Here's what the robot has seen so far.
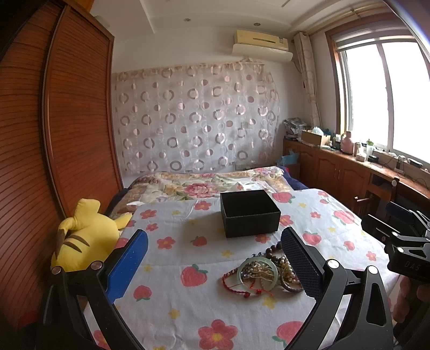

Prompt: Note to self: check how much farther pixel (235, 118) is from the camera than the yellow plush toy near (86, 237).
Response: Around 1.62 metres

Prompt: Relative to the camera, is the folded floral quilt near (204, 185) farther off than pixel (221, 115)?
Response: No

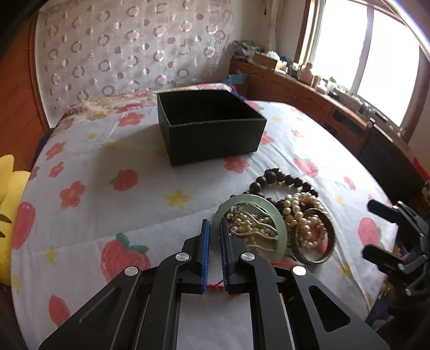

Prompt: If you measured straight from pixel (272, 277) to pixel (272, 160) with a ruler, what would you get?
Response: Around 0.20 metres

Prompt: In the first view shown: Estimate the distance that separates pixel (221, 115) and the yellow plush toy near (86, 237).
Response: Around 2.02 metres

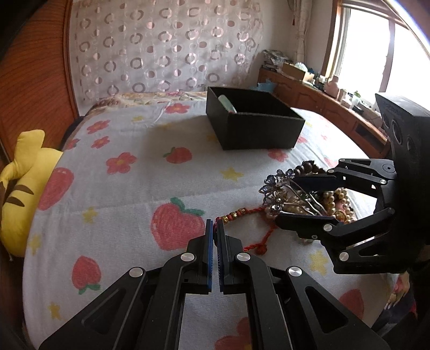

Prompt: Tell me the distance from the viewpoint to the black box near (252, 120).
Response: Around 0.19 metres

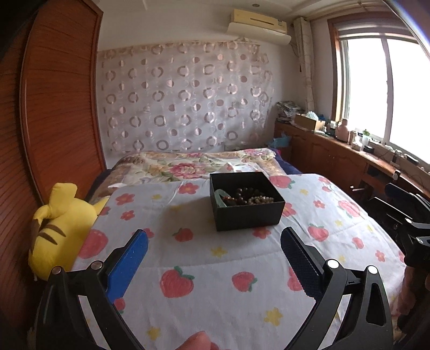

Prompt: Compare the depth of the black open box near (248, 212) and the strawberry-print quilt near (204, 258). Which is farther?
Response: The black open box

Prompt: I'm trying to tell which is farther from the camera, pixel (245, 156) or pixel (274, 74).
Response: Pixel (274, 74)

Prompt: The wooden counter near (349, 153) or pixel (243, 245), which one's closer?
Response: Pixel (243, 245)

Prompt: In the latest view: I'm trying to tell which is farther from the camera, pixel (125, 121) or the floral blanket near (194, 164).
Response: Pixel (125, 121)

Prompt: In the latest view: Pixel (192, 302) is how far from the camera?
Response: Around 0.17 metres

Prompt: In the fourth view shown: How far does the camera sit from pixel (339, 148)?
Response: Around 1.17 metres

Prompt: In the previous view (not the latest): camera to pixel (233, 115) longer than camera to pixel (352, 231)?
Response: Yes

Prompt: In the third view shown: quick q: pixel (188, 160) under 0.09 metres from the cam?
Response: No

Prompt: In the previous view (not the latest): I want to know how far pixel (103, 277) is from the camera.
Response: Around 0.09 metres

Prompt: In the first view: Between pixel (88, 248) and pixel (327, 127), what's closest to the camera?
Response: Pixel (88, 248)

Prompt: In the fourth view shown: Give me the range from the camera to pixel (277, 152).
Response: Around 1.47 metres

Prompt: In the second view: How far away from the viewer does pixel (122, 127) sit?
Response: Around 0.25 metres

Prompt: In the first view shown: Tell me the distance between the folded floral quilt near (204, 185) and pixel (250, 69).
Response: Around 1.75 metres

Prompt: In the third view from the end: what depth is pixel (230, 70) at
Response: Around 1.85 metres

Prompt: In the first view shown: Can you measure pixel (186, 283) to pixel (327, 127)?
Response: Around 2.36 metres

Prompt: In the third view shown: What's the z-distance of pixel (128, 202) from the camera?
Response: Around 0.15 metres

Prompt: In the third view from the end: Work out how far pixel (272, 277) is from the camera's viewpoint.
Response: Around 0.06 metres

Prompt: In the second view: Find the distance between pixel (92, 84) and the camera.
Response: Around 1.22 metres

